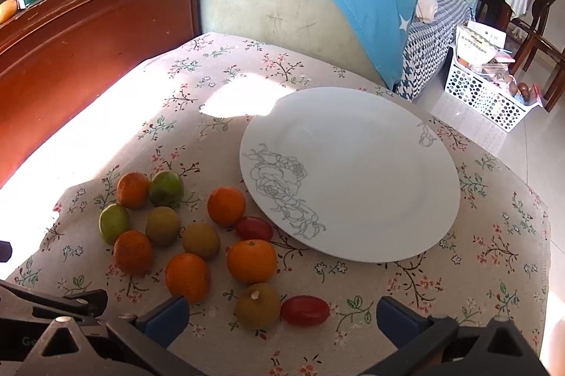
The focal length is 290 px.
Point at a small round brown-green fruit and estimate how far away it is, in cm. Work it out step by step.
Pixel: (257, 308)
Opposite edges: (236, 317), (279, 296)
Apparent span = sqrt((279 - 236)^2 + (317 - 296)^2) = 48 px
Physical span ≈ 2.9 cm
Depth = focal length * physical span / apparent span = 290 * 2.9 / 48 = 17.5 cm
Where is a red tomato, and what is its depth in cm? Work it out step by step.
Pixel: (300, 310)
Opposite edges: (280, 311), (329, 311)
Apparent span = 329 - 280 = 49 px
Physical span ≈ 3.1 cm
Depth = focal length * physical span / apparent span = 290 * 3.1 / 49 = 18.3 cm
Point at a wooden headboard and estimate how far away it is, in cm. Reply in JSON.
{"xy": [142, 13], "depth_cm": 28.1}
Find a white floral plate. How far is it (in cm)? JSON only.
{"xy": [341, 168], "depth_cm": 25.0}
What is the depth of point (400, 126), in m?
0.274
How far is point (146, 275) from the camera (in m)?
0.197
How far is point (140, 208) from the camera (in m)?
0.222
